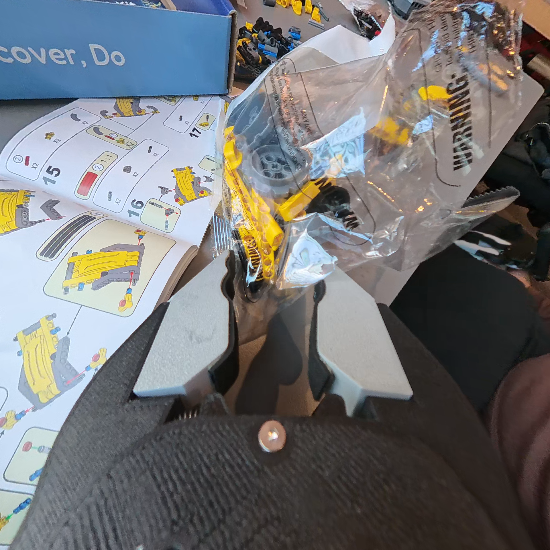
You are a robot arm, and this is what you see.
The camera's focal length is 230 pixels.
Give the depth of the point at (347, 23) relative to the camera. 14.3 inches
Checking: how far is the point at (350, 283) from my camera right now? 4.1 inches
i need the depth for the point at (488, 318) 10.4 inches
